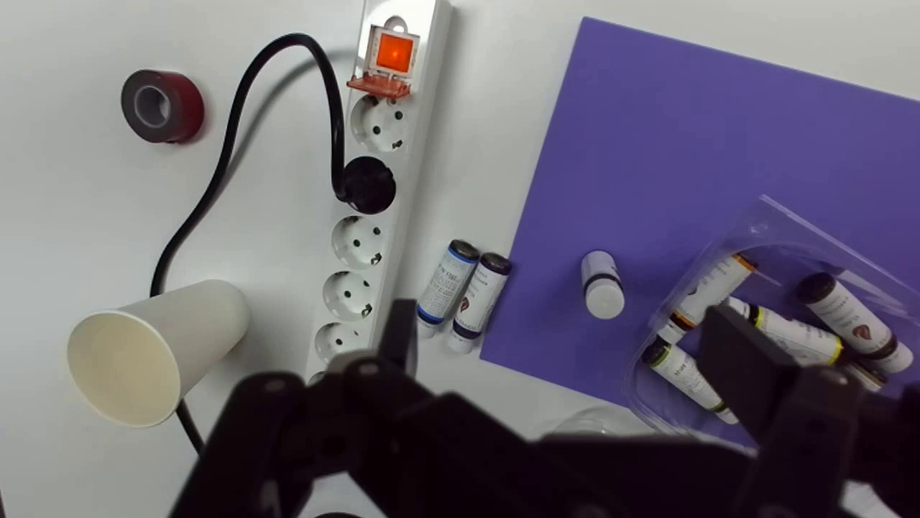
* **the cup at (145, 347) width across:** 7.6 centimeters.
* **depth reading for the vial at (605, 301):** 31.1 centimeters.
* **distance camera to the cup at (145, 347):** 37.6 centimeters.
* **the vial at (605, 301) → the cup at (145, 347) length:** 31.9 centimeters.
